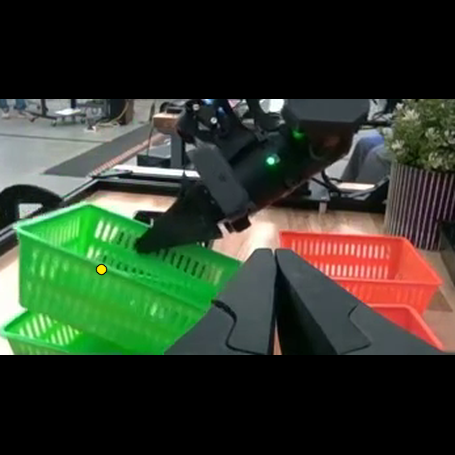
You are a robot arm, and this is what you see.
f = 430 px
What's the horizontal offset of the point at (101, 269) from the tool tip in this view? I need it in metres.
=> Left 0.100 m
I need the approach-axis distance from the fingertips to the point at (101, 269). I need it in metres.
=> 0.143 m
